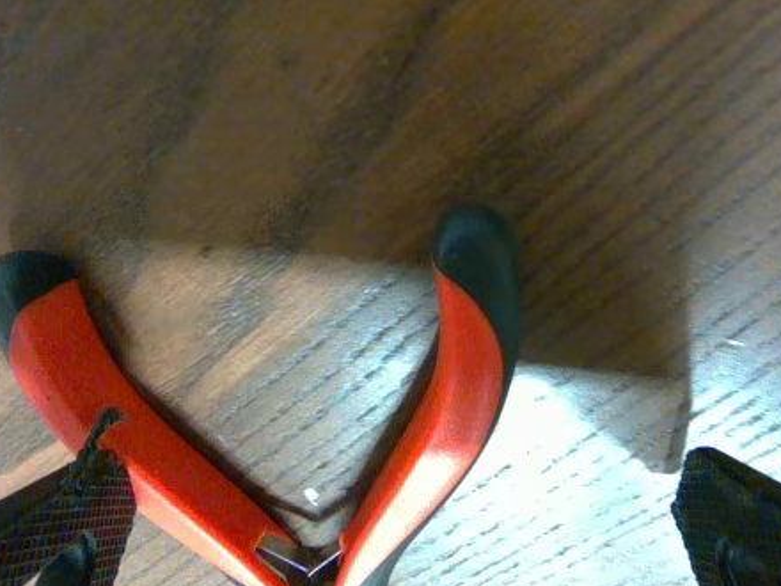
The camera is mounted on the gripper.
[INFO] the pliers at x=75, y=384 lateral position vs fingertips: left 54 mm
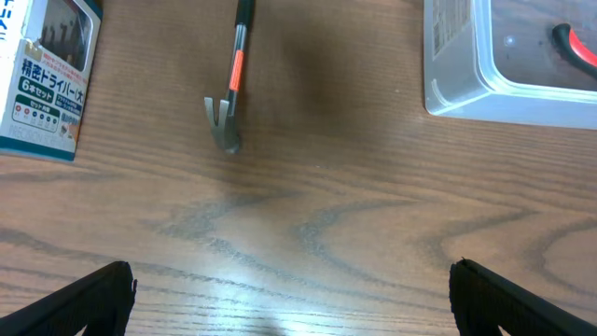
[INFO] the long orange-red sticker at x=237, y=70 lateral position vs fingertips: left 49 mm
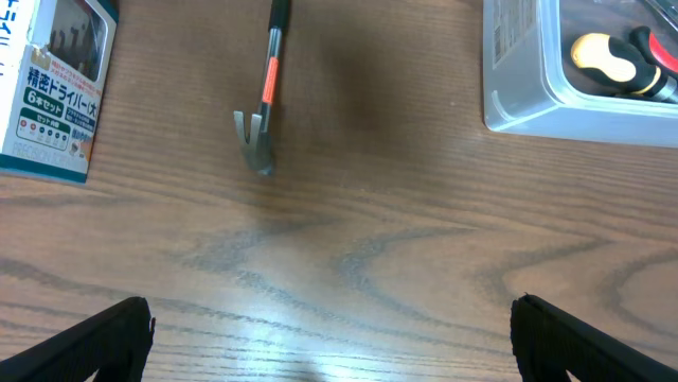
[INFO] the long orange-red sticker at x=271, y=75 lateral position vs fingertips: left 48 mm
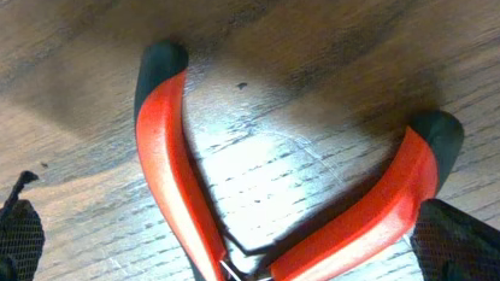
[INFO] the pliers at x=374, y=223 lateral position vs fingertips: right 40 mm
